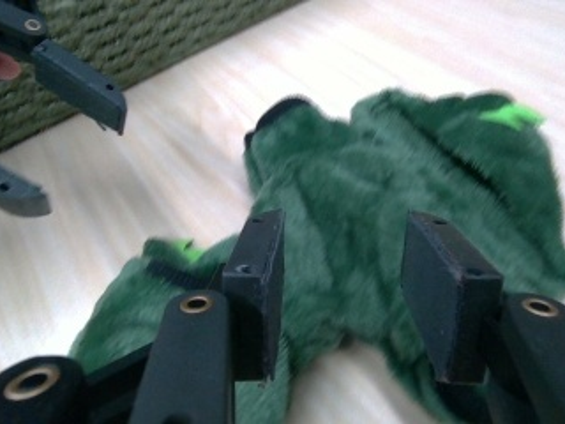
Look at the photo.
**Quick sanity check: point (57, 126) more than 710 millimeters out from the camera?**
no

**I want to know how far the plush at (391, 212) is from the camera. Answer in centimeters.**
roughly 15.3 centimeters

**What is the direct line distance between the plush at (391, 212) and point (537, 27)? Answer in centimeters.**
roughly 24.2 centimeters

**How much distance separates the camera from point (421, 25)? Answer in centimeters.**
roughly 30.6 centimeters

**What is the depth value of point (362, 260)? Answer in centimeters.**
roughly 15.9 centimeters

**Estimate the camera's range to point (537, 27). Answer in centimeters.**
roughly 27.9 centimeters

